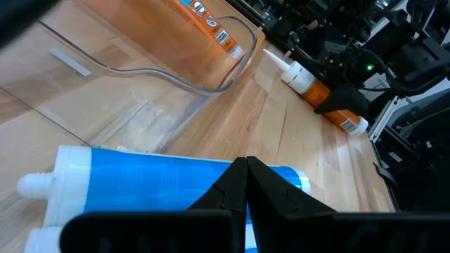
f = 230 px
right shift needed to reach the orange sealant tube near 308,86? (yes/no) Yes.
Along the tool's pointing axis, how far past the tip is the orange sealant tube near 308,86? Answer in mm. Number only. 415
